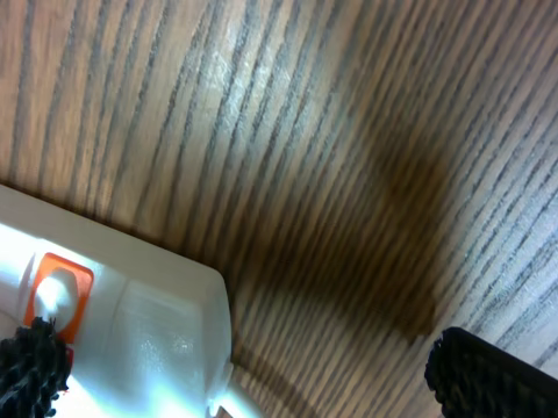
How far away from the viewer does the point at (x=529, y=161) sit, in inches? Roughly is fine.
Depth: 4 inches.
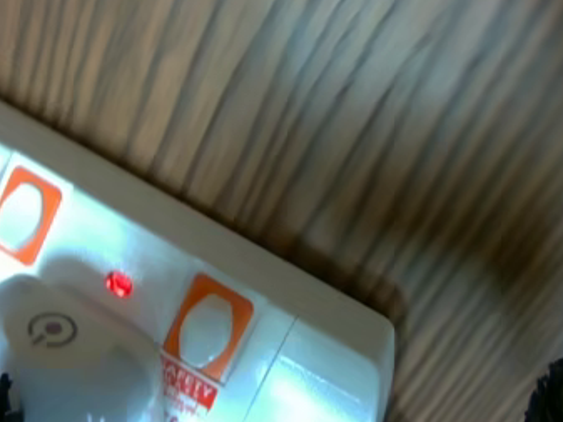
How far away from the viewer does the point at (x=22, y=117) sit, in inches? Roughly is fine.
Depth: 6 inches.
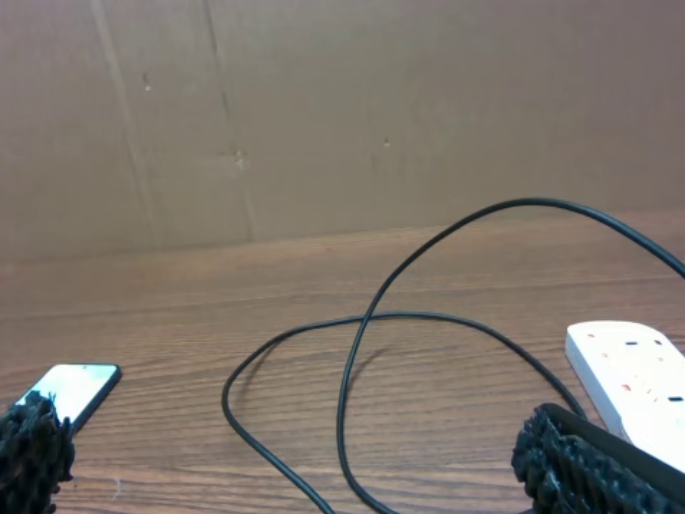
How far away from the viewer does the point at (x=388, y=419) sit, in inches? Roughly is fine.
Depth: 13 inches.
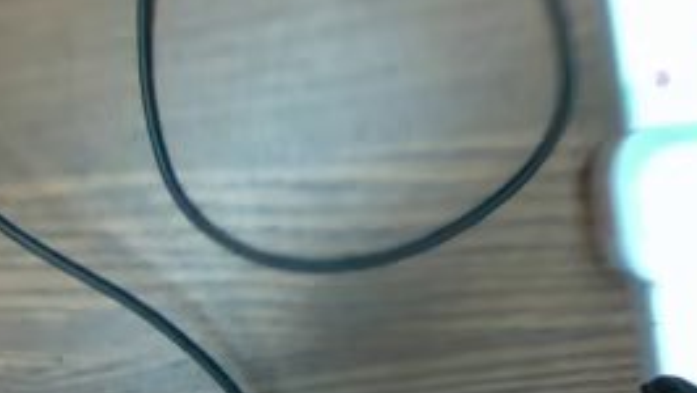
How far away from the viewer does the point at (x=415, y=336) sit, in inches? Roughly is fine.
Depth: 13 inches.
